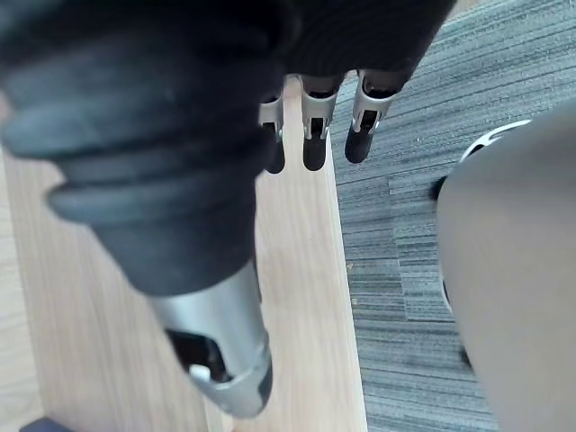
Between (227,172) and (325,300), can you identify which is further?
(325,300)

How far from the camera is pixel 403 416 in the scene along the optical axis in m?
0.618

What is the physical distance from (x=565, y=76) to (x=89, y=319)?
2.616 ft

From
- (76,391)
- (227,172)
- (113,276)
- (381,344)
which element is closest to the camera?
(227,172)

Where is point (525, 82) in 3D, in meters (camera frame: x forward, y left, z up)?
(0.469, -0.427, 0.252)

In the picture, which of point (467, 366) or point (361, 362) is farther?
point (361, 362)

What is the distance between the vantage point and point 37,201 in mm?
358

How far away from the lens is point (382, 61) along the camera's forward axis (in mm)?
72

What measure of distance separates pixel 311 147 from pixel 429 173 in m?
0.471

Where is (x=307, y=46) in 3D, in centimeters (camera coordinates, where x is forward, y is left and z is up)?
(6.0, -0.6, 4.0)

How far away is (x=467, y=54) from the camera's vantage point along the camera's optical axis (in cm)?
50.7

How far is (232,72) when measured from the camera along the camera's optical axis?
0.047 meters

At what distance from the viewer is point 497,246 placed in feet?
0.521

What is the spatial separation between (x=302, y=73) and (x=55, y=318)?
455 mm

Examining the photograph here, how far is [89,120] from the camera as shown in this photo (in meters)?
0.039

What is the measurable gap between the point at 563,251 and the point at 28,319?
600 mm

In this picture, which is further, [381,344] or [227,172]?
[381,344]

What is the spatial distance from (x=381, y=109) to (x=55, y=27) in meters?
0.130

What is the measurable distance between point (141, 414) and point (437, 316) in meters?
0.553

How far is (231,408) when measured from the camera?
0.071 metres

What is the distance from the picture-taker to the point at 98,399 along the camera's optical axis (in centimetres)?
32.7

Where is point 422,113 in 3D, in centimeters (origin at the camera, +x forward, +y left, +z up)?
(55.2, -28.8, 22.9)

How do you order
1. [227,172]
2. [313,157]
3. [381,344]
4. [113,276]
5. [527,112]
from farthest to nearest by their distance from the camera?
[381,344] > [527,112] > [113,276] > [313,157] > [227,172]
